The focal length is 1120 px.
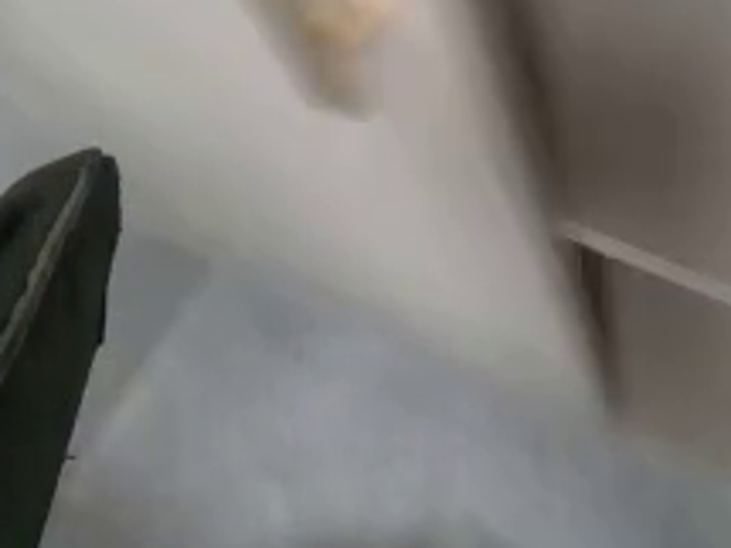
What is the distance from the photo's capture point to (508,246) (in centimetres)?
48.2

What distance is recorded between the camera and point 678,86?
0.517m

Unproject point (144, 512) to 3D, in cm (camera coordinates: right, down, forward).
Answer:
(-18.2, 19.7, 96.7)

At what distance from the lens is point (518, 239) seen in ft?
1.529

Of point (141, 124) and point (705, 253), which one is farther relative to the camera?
point (141, 124)

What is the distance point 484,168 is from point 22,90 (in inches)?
16.07

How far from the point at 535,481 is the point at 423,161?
0.478 metres

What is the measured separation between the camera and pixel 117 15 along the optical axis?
1.582 feet

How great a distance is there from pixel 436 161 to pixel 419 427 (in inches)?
19.84

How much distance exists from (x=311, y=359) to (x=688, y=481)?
12.99 inches

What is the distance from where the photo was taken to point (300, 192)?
58.5cm

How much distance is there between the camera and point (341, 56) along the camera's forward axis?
0.361 meters

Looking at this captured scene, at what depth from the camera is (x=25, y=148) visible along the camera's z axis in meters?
0.799

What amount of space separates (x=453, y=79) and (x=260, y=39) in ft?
0.303

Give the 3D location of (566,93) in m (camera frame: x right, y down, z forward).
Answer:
(0.098, -0.088, 0.532)

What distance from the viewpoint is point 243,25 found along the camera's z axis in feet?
1.369

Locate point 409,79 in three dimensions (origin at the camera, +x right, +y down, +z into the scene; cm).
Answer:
(1.6, -6.7, 38.1)

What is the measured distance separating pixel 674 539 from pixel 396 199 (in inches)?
17.26

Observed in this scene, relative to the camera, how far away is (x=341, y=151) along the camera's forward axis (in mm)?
490
